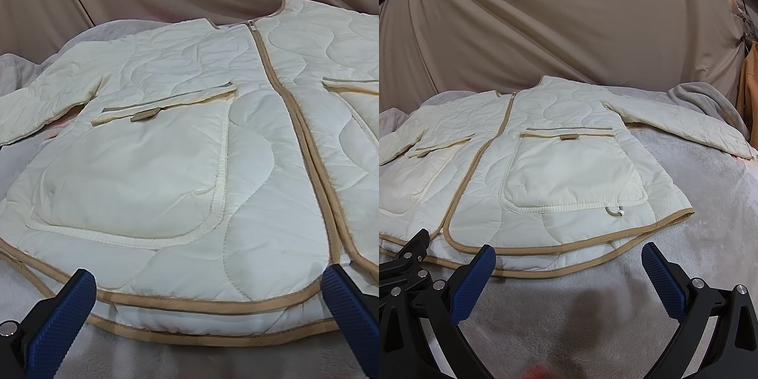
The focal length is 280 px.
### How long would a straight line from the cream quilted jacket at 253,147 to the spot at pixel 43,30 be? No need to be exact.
Roughly 694 millimetres.

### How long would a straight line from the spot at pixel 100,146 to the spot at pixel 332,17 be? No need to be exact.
Roughly 465 millimetres.

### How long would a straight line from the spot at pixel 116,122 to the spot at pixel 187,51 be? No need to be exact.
Roughly 233 millimetres.

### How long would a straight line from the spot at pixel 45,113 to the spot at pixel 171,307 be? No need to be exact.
Roughly 402 millimetres.

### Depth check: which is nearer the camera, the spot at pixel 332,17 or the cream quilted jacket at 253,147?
The cream quilted jacket at 253,147.

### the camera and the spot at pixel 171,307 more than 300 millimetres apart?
No.

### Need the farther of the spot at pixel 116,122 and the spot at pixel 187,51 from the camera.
The spot at pixel 187,51.

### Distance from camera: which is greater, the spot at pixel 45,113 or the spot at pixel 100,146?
The spot at pixel 45,113.

